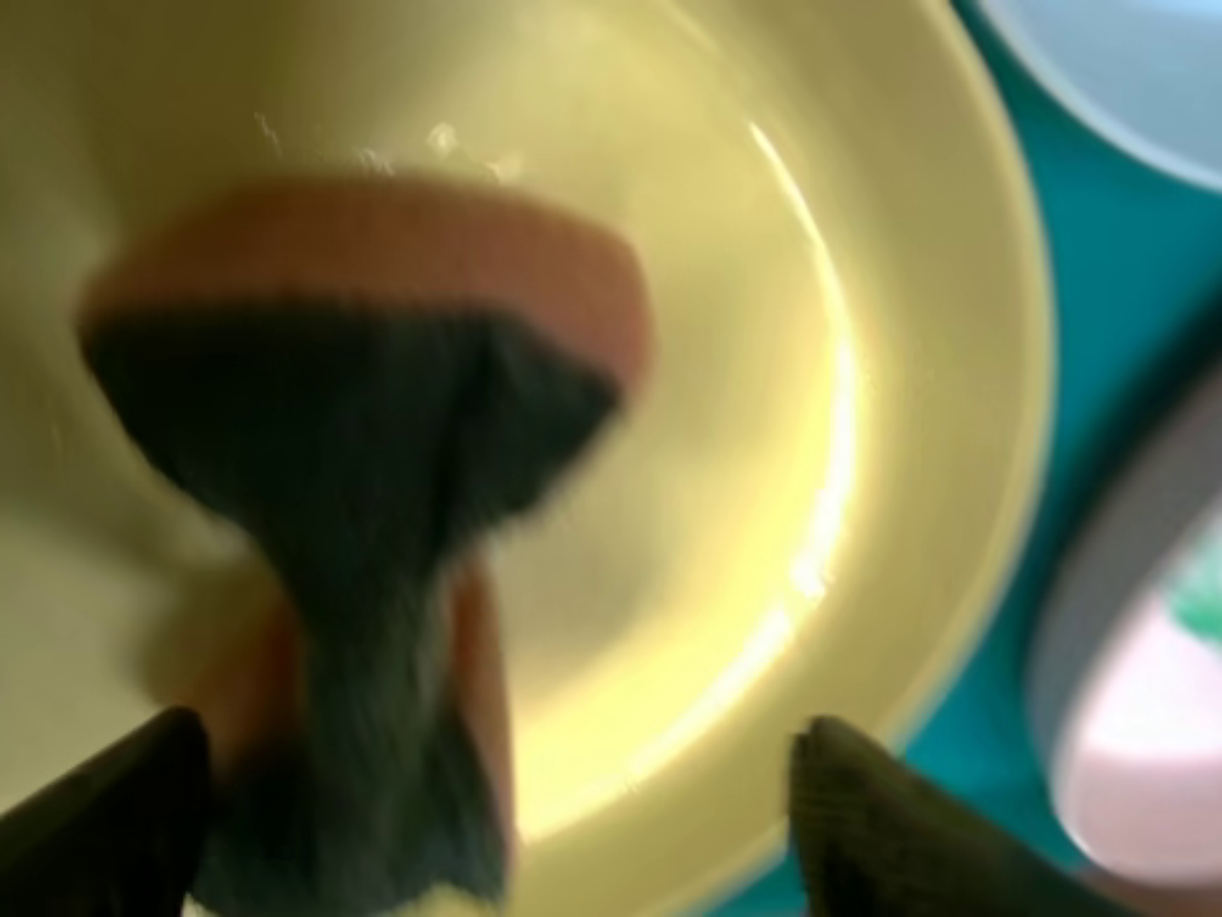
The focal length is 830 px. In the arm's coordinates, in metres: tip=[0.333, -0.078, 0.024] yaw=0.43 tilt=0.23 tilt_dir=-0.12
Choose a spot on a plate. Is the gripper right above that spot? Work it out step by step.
Plate: pixel (749, 582)
Going straight down, the gripper lands at: (490, 733)
Gap right in the picture ≈ 0.046 m
Gap up in the picture ≈ -0.006 m (measured in the arm's xy plane; from this camera angle, the point appears above the landing spot)
Picture right, in the arm's axes = (cos(yaw), sin(yaw)) = (cos(0.43), sin(0.43)) = (0.909, 0.417)
Picture up, in the arm's axes = (-sin(yaw), cos(yaw)) = (-0.417, 0.909)
Move = gap right * picture right + gap up * picture up = 0.046 * (0.909, 0.417) + (-0.006) * (-0.417, 0.909) = (0.044, 0.014) m
Target = tip + move = (0.333, -0.078) + (0.044, 0.014) = (0.377, -0.064) m
Length of the move = sqrt(0.044^2 + 0.014^2) = 0.046 m
Lined up (within 0.02 m)? 0.046 >= 0.02, so no
